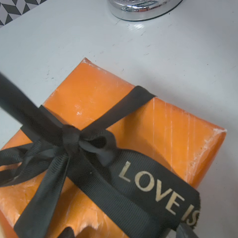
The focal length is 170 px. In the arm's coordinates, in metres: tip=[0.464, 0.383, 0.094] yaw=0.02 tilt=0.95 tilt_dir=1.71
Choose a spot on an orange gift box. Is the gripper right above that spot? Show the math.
Orange gift box: pixel (97, 96)
Going straight down, the gripper lands at: (111, 233)
Offset right in the image ≈ -0.012 m
Offset up in the image ≈ 0.096 m
Image right, in the arm's axes = (cos(yaw), sin(yaw)) = (cos(0.02), sin(0.02)) = (1.000, 0.020)
Image up, in the arm's axes = (-sin(yaw), cos(yaw)) = (-0.020, 1.000)
Move = offset right × image right + offset up × image up = -0.012 × (1.000, 0.020) + 0.096 × (-0.020, 1.000) = (-0.014, 0.096) m
Target = tip + move = (0.464, 0.383) + (-0.014, 0.096) = (0.450, 0.479) m
Distance to move = √((-0.014)² + 0.096²) = 0.097 m
Lined up (within 0.02 m)? 0.097 ≥ 0.02, so no
